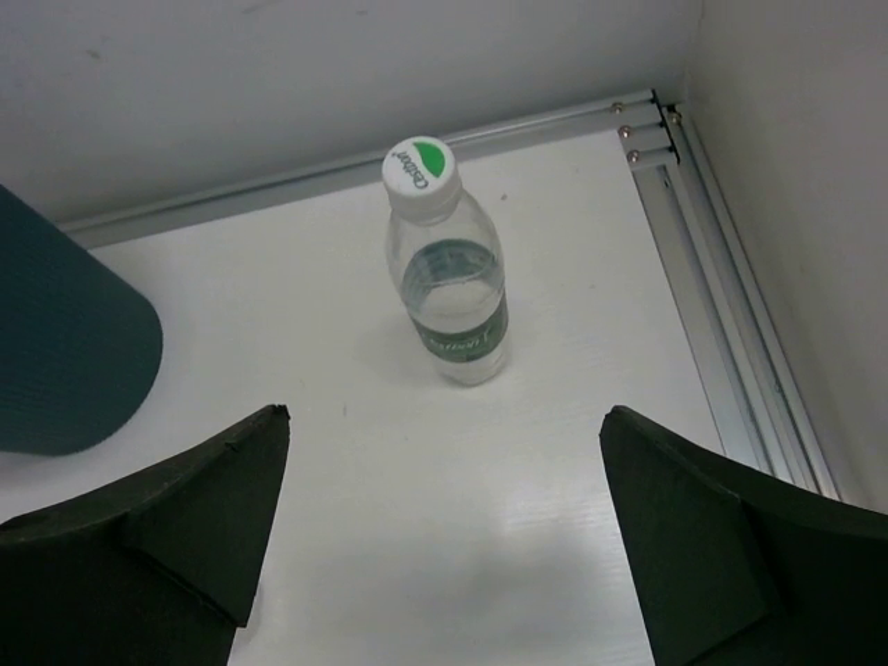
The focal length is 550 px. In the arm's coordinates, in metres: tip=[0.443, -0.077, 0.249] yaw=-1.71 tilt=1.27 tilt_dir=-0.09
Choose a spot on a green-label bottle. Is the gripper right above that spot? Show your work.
Green-label bottle: pixel (448, 276)
Going straight down, the gripper lands at: (515, 515)
Error right in the image ≈ -0.015 m
Error up in the image ≈ 0.099 m
Image right, in the arm's axes = (cos(yaw), sin(yaw)) = (cos(-1.71), sin(-1.71)) = (-0.139, -0.990)
Image up, in the arm's axes = (-sin(yaw), cos(yaw)) = (0.990, -0.139)
Move = error right × image right + error up × image up = -0.015 × (-0.139, -0.990) + 0.099 × (0.990, -0.139) = (0.100, 0.001) m
Goal = tip + move = (0.443, -0.077) + (0.100, 0.001) = (0.543, -0.076) m
Length of the move = √(0.100² + 0.001²) = 0.100 m
Lined up (within 0.02 m)? 0.100 ≥ 0.02, so no
